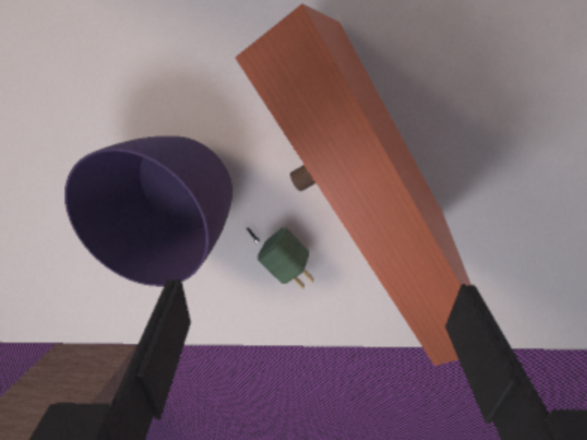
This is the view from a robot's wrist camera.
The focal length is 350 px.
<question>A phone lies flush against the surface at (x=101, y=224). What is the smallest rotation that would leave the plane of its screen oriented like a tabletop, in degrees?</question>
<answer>86</answer>
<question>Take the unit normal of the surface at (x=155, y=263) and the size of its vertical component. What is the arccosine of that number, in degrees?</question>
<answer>85</answer>
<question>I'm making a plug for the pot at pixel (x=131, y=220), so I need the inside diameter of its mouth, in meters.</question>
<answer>0.116</answer>
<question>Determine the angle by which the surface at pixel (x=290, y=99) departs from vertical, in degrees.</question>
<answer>90</answer>
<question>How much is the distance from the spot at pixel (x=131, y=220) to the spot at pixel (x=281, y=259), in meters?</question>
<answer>0.151</answer>
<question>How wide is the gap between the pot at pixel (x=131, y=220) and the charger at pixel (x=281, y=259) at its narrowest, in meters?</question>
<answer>0.039</answer>
